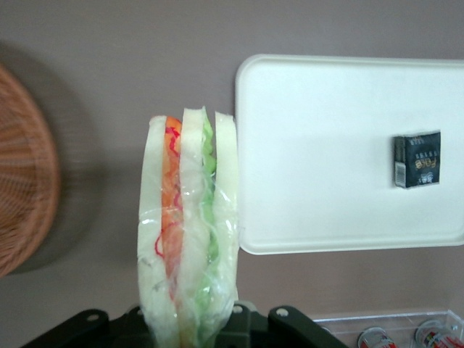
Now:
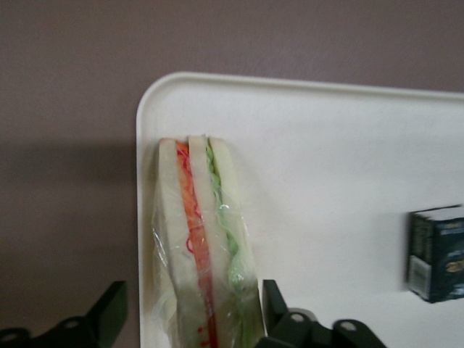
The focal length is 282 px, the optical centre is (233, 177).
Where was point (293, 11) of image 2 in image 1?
[320, 18]
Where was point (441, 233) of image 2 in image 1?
[411, 144]
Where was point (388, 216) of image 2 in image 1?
[380, 139]
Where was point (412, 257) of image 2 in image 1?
[396, 163]
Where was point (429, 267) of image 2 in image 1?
[405, 166]
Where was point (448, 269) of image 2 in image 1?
[416, 166]
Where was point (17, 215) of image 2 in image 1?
hidden
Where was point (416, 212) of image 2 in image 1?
[397, 135]
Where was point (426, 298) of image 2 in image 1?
[404, 185]
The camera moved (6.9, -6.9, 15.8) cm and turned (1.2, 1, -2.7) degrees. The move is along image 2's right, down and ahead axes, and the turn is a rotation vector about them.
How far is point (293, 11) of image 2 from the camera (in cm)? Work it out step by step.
Same point in image 1: (320, 18)
Lens distortion: small
With the camera's turn undone = (320, 18) rotated by (-1.2, -1, 2.7) degrees = (321, 31)
Disparity in x = 321 - 293 = 28 px
Pixels from centre = 321 - 233 = 88 px
Depth = (focal length * move right - pixels from centre * move ahead) / disparity = (282 * 6.9 - 88 * 15.8) / 28 = (1945.8 - 1390.4) / 28 = 555.4 / 28 = 19.8 cm
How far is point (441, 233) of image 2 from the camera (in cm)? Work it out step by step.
Same point in image 1: (411, 144)
Lens distortion: small
With the camera's turn undone = (411, 144) rotated by (-1.2, -1, 2.7) degrees = (405, 158)
Disparity in y = 158 - 233 = -75 px
Pixels from centre = 158 - 177 = -19 px
Depth = (focal length * move down - pixels from centre * move ahead) / disparity = (282 * (-6.9) - (-19) * 15.8) / (-75) = (-1945.8 - (-300.2)) / (-75) = -1645.6 / (-75) = 21.9 cm
